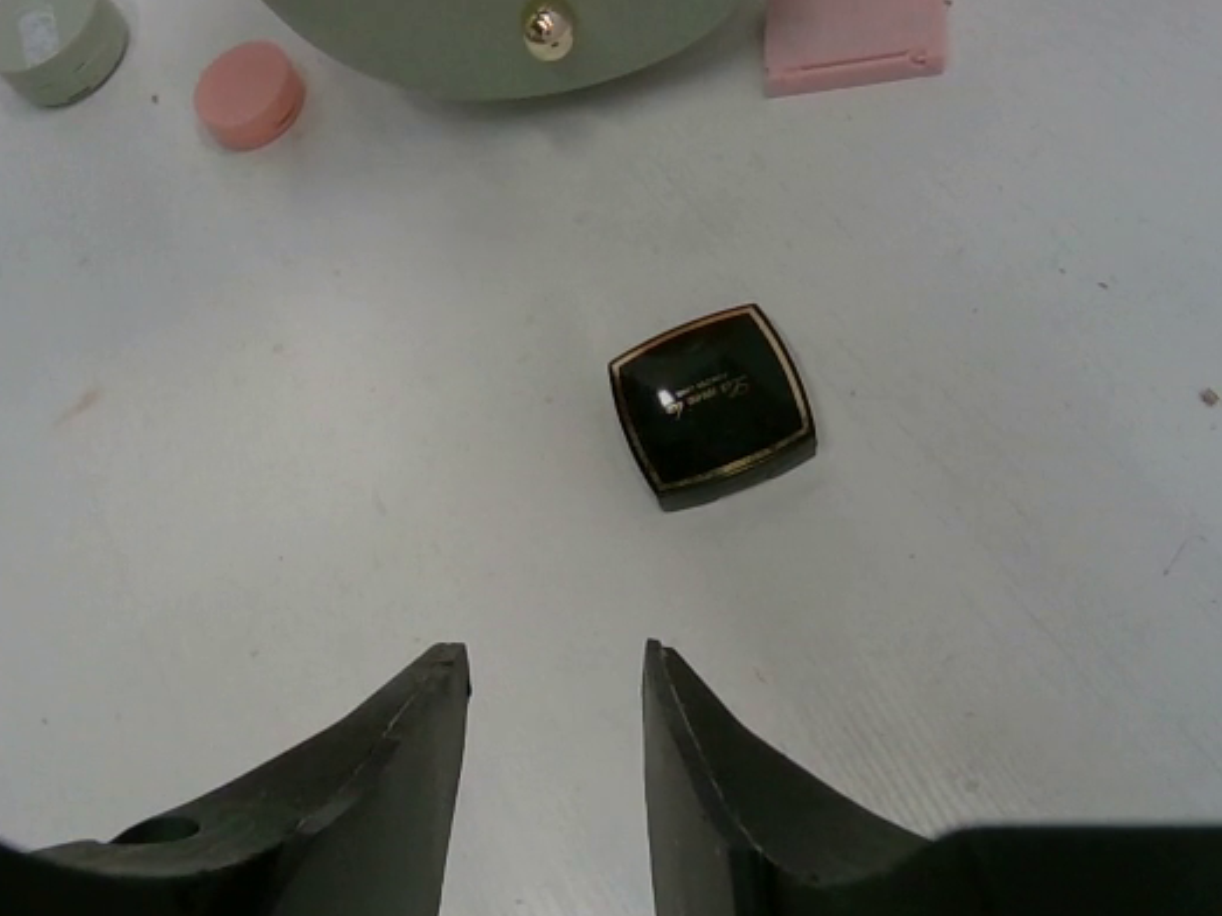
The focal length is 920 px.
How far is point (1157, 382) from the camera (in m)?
0.32
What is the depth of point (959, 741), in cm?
29.8
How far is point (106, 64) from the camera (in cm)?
51.1
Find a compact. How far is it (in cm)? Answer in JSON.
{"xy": [713, 407], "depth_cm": 33.6}
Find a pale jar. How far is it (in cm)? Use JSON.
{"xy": [57, 40], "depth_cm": 49.4}
